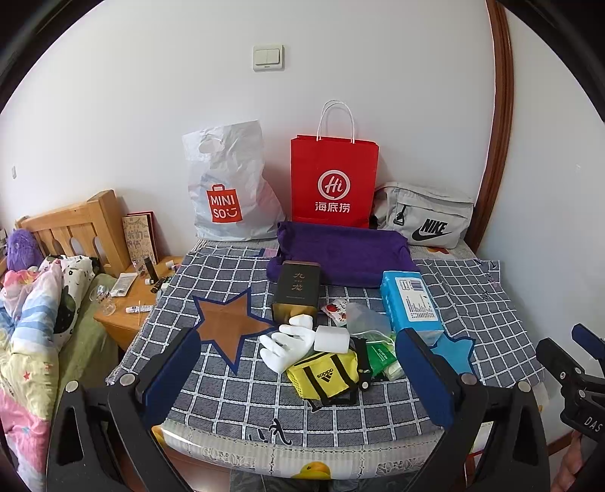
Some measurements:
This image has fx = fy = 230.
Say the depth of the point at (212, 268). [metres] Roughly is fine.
0.54 metres

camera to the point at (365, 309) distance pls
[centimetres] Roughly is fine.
44 centimetres

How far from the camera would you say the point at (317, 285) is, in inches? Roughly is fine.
17 inches

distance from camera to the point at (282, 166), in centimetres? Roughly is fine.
68 centimetres

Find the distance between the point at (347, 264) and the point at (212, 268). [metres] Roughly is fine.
0.33 metres

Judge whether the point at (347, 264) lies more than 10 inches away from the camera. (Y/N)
Y

